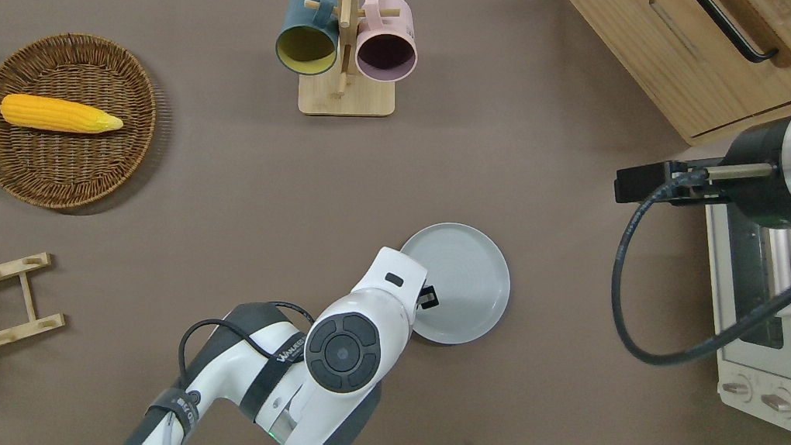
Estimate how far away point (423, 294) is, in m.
0.730
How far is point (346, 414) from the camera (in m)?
0.514
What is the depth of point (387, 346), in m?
0.498
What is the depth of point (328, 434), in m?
0.512
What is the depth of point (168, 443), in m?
0.446
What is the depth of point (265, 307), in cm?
57.1
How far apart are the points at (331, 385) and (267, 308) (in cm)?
12.7
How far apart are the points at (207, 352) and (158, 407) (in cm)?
6.7
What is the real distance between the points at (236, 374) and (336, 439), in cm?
11.4
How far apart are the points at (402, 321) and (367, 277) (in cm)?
7.1
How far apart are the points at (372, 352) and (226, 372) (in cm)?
15.0
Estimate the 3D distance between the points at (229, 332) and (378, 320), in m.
0.153
